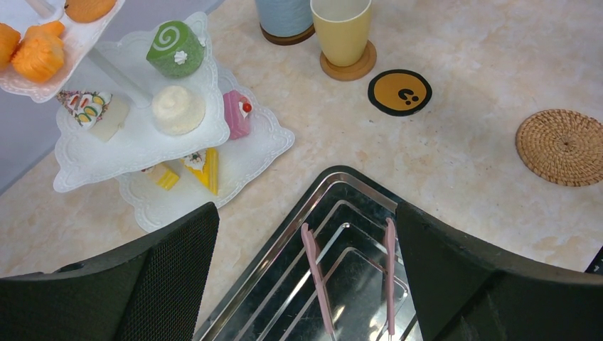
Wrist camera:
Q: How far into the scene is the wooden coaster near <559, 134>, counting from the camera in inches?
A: 15.4 inches
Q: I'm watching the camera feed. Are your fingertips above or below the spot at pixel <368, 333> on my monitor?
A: Above
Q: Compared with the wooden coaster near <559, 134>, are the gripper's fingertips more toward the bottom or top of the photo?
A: Bottom
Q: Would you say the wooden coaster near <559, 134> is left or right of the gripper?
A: Right
